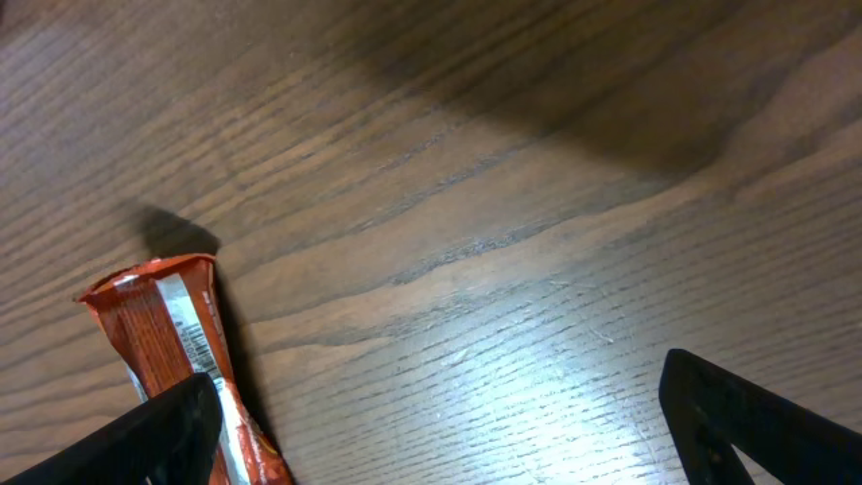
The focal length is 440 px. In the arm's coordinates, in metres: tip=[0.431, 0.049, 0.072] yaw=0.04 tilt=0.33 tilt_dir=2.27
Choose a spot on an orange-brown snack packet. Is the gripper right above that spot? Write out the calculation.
Orange-brown snack packet: at (151, 303)
Spot straight below the gripper: (469, 294)
Gap right in the picture ≈ -0.120 m
Gap up in the picture ≈ -0.004 m
Picture right, in the arm's axes = (cos(yaw), sin(yaw)) = (cos(0.04), sin(0.04)) = (0.999, 0.040)
Picture up, in the arm's axes = (-sin(yaw), cos(yaw)) = (-0.040, 0.999)
Move = gap right * picture right + gap up * picture up = -0.120 * (0.999, 0.040) + (-0.004) * (-0.040, 0.999) = (-0.120, -0.009) m
New position = tip + move = (0.431, 0.049) + (-0.120, -0.009) = (0.311, 0.040) m
Length of the move = sqrt((-0.120)^2 + (-0.009)^2) = 0.120 m
Lined up (within 0.02 m)? 0.120 >= 0.02, so no
